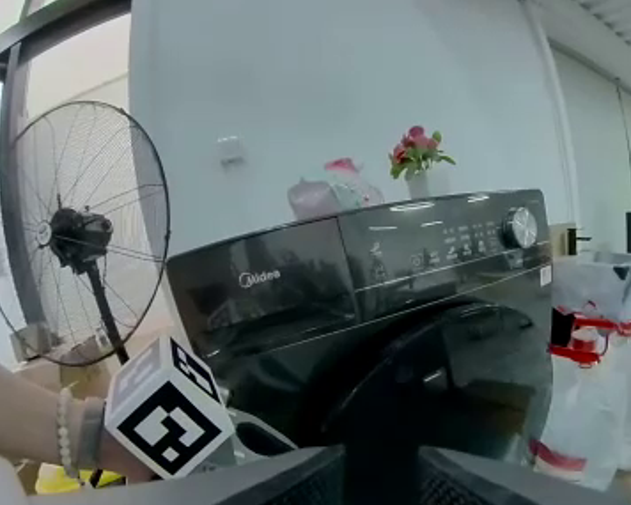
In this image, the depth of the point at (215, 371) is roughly 30 cm.
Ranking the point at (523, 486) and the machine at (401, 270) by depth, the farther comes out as the machine at (401, 270).
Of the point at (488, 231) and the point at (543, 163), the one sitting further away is the point at (543, 163).
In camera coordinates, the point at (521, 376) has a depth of 31 cm.
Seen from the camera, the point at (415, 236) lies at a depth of 32 cm.
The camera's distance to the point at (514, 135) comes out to 122 cm.
